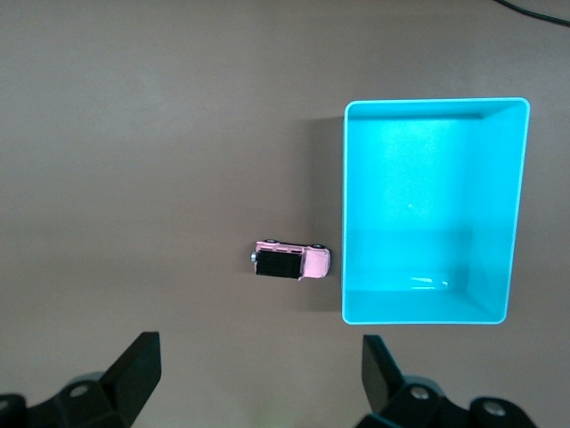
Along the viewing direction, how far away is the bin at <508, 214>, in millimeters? 473
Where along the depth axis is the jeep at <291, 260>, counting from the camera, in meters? 0.554
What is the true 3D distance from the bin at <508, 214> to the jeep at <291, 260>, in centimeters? 31.8
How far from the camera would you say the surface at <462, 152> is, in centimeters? 55.4
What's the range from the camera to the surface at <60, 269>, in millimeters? 626
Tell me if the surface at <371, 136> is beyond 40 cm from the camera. yes
